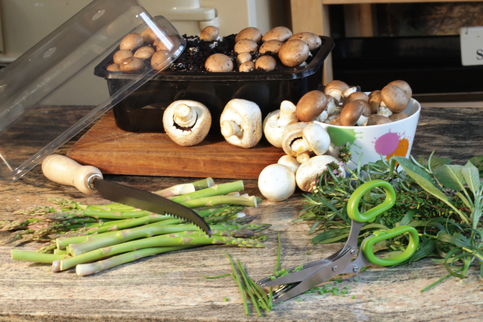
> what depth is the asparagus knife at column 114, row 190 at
0.864 m
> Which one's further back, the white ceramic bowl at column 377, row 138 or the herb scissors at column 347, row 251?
the white ceramic bowl
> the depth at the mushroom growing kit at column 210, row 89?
0.960 m
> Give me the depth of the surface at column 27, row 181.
1.005 m
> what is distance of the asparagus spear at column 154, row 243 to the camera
0.787 m
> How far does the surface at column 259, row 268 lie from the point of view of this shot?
0.761 m
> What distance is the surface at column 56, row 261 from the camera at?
0.774 m
